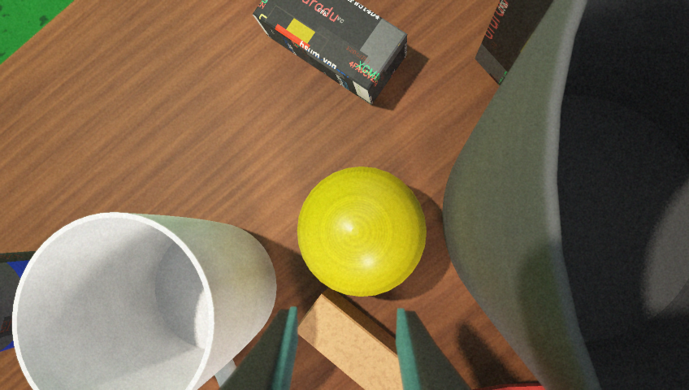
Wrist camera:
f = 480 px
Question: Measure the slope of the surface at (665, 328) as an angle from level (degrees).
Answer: Approx. 88°

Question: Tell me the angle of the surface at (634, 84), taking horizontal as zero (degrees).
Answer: Approx. 88°

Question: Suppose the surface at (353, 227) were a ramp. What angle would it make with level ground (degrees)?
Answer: Approx. 7°

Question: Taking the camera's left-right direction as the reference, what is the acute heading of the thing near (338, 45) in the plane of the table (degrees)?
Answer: Approx. 35°

